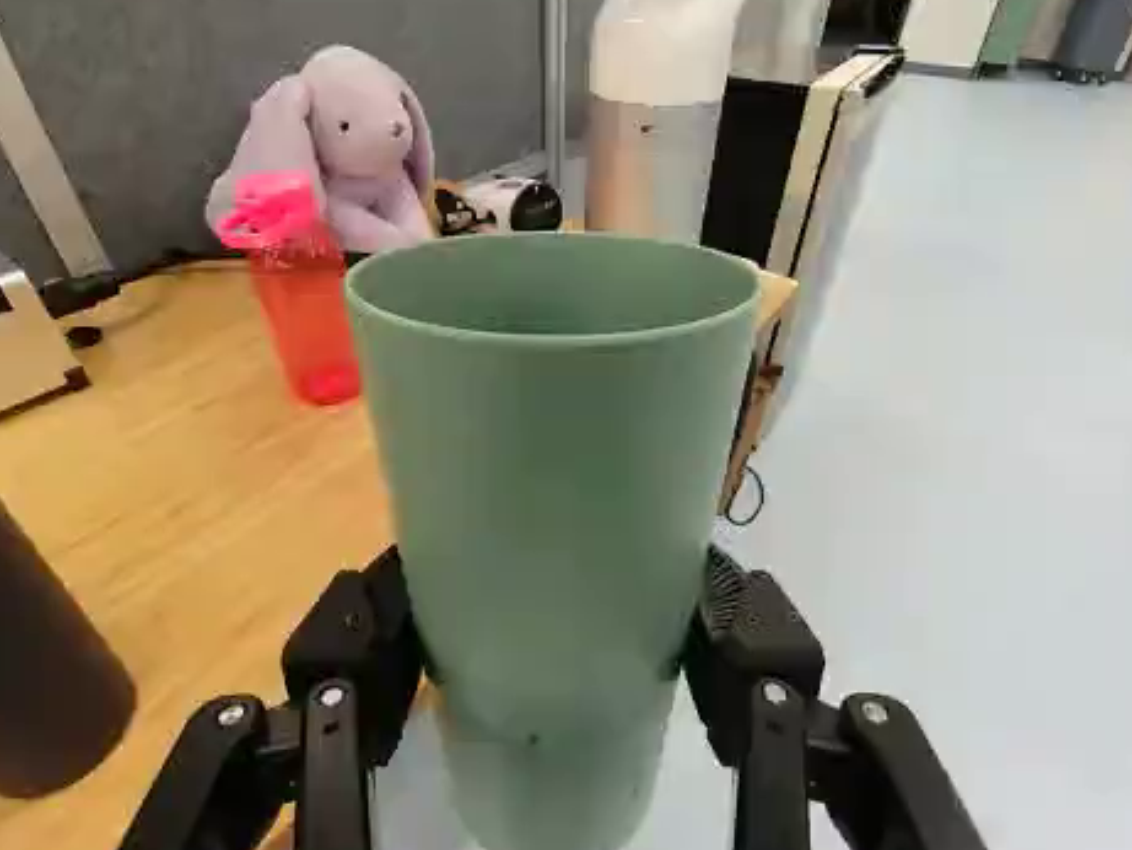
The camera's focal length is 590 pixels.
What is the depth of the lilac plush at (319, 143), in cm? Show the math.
Actual span ≈ 18.3 cm
Edge pixels: (247, 130), (431, 163)
Span in pixels = sqrt((431 - 247)^2 + (163 - 130)^2) = 187 px
Distance from the camera = focal length * actual span / span in pixels = 590 * 18.3 / 187 = 57.7 cm
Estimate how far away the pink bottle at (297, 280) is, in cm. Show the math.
Actual span ≈ 16.9 cm
Edge pixels: (248, 176), (352, 395)
Span in pixels = sqrt((352 - 248)^2 + (395 - 176)^2) = 242 px
Distance from the camera = focal length * actual span / span in pixels = 590 * 16.9 / 242 = 41.2 cm
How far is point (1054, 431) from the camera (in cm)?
151.3
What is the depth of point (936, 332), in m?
1.878
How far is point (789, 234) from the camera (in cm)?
111.3
